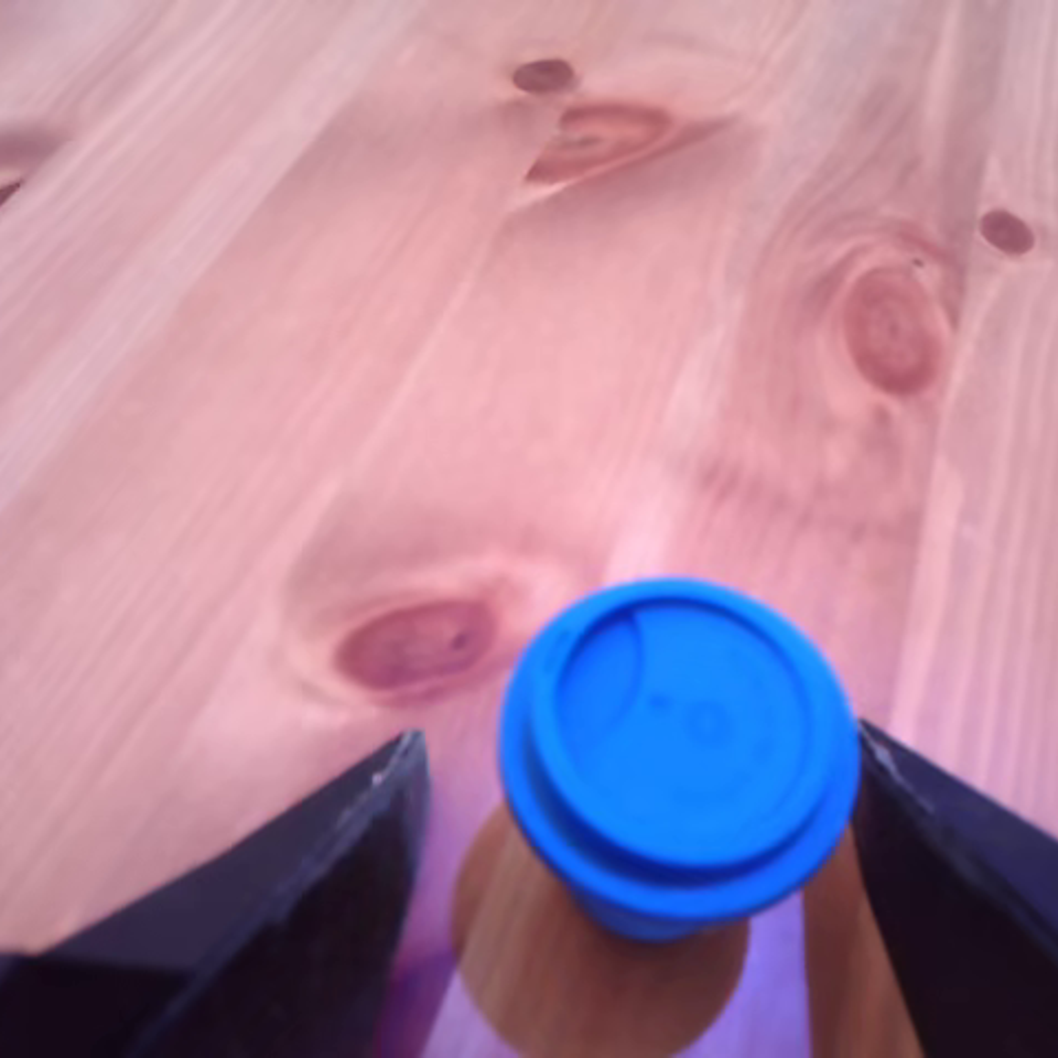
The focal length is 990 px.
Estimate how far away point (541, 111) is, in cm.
22.4
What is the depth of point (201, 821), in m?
0.13
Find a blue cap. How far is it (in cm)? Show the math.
Pixel: (679, 732)
Edges: (574, 607), (781, 897)
Size in the image = √((781 − 574)² + (897 − 607)²) = 356 px
Actual size ≈ 3.4 cm
Distance = focal length × actual size ÷ size in the image = 990 × 3.4 ÷ 356 = 9.5 cm
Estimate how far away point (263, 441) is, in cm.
16.8
